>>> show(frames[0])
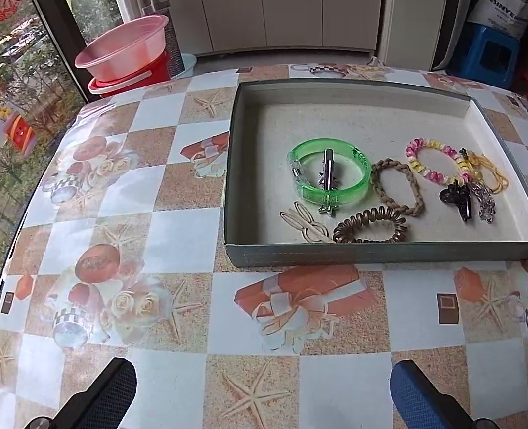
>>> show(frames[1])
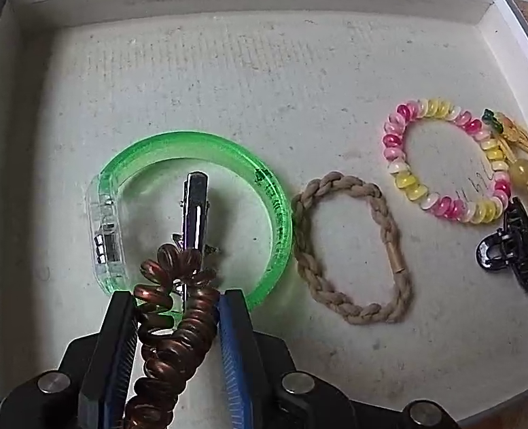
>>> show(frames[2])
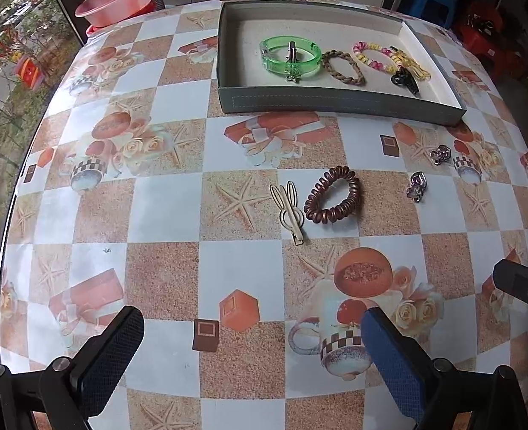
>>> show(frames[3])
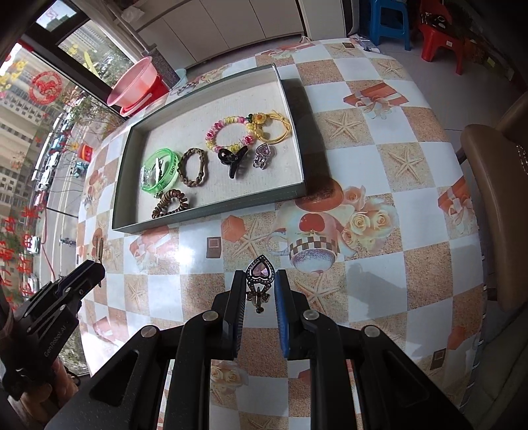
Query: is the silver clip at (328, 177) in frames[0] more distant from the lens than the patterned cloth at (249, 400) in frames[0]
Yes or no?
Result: yes
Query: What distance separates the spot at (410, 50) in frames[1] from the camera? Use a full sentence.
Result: Judging by eye, the spot at (410, 50) in frames[1] is 212 millimetres from the camera.
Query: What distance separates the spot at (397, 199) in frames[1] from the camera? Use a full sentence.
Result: The spot at (397, 199) in frames[1] appears at a camera distance of 176 millimetres.
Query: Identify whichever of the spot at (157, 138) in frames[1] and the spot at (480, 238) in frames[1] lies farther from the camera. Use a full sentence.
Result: Of the pair the spot at (157, 138) in frames[1] and the spot at (480, 238) in frames[1], the one farther out is the spot at (480, 238) in frames[1].
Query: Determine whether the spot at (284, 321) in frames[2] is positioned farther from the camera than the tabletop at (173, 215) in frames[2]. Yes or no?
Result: no
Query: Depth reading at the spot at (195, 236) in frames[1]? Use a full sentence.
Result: The spot at (195, 236) in frames[1] sits 147 millimetres from the camera.
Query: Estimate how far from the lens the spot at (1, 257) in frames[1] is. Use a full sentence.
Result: Relative to the camera, the spot at (1, 257) in frames[1] sits at a depth of 140 millimetres.
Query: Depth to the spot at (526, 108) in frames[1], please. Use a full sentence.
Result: Measured from the camera, the spot at (526, 108) in frames[1] is 212 millimetres away.
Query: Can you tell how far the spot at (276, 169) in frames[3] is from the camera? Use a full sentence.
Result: The range from the camera to the spot at (276, 169) in frames[3] is 228 millimetres.
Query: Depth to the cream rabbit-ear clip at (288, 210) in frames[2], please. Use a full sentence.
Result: The depth of the cream rabbit-ear clip at (288, 210) in frames[2] is 214 millimetres.
